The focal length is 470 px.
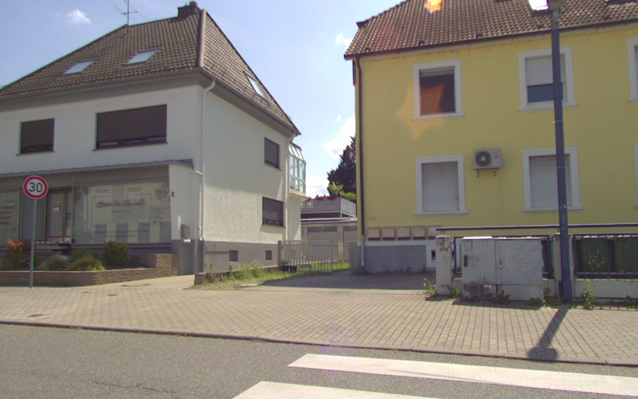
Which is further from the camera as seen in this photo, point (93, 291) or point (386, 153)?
point (386, 153)

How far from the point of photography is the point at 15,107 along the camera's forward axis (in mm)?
20581

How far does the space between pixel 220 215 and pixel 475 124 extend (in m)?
10.4

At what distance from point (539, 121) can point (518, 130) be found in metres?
0.63

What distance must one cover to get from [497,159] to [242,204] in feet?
36.9

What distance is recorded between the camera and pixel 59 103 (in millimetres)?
19866

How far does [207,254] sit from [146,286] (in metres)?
5.50

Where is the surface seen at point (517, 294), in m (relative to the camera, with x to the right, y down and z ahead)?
(3.59, 1.68, 8.37)

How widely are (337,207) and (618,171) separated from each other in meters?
27.3

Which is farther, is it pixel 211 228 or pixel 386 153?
pixel 211 228

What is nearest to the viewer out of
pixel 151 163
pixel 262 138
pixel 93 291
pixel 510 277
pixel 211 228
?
pixel 510 277

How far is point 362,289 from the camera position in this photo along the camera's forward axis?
10.6m

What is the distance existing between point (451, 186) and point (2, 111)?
1946cm

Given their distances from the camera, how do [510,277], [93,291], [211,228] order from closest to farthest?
[510,277] → [93,291] → [211,228]

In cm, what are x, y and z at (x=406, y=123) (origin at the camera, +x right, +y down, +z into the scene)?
(286, -240, 1527)

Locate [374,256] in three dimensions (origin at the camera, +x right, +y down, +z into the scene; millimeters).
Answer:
(1811, 1790, 15046)

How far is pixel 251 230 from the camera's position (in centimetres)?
2150

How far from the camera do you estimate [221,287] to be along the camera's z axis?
1124cm

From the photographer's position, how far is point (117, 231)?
1765 cm

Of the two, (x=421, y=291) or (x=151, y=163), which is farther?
(x=151, y=163)

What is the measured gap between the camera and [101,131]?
1925 cm

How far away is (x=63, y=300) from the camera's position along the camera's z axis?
999cm

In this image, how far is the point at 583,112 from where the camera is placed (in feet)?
44.9
